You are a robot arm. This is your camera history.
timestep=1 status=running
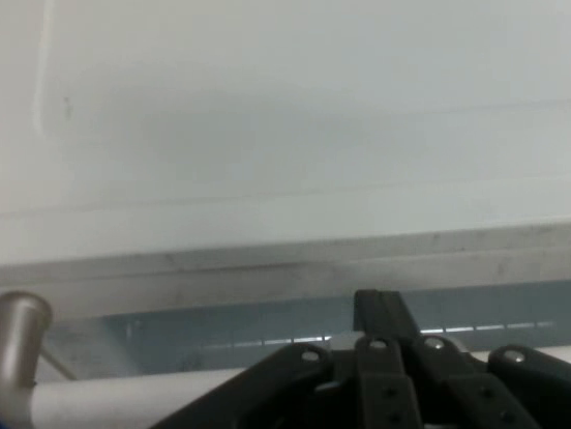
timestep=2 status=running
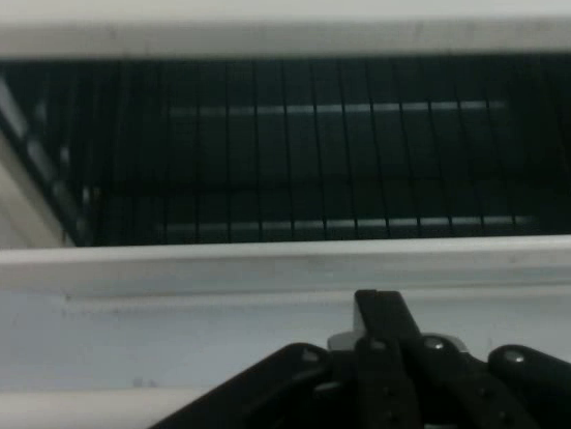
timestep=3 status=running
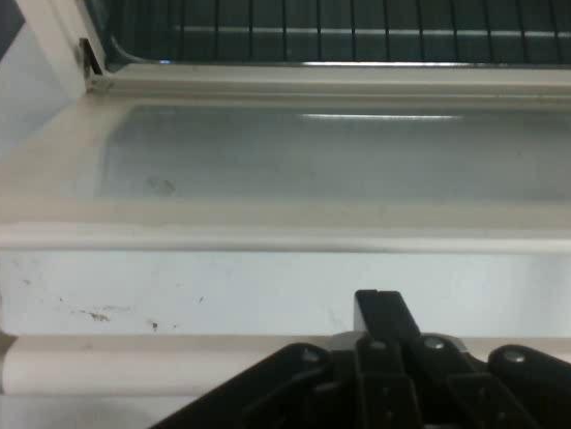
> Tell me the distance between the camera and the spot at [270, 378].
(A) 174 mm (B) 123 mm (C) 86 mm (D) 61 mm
(B) 123 mm
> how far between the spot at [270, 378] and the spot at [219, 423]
16 mm
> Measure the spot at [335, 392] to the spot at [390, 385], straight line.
18 mm
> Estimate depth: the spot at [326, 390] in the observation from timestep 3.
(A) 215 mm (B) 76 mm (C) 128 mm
(C) 128 mm
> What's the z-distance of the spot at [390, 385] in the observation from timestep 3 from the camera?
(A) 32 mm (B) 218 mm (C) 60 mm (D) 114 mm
(D) 114 mm
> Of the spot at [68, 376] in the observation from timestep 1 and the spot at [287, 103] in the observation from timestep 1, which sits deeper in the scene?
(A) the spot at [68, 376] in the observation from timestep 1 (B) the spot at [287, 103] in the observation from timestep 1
(A) the spot at [68, 376] in the observation from timestep 1
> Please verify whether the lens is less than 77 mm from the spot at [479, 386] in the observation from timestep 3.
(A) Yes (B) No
(B) No
